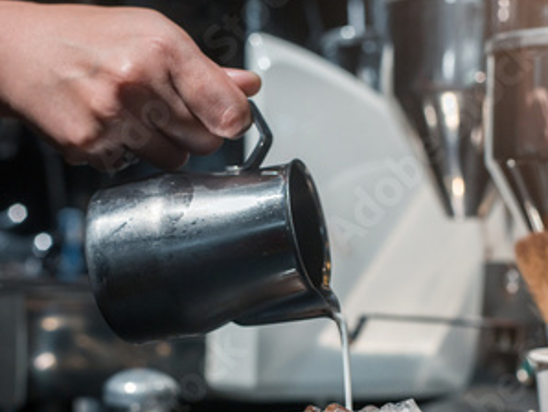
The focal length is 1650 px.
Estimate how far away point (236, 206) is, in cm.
69.4
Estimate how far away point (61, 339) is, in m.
1.171
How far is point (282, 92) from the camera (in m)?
1.135
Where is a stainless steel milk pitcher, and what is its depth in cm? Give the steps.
Position in the image: (210, 249)
Edges: (89, 267), (326, 230)
Size in the image = √((326 - 89)² + (267 - 230)²) = 240 px
Actual size ≈ 10.2 cm
Depth = focal length · actual size / size in the image = 1650 · 10.2 / 240 = 70.1 cm
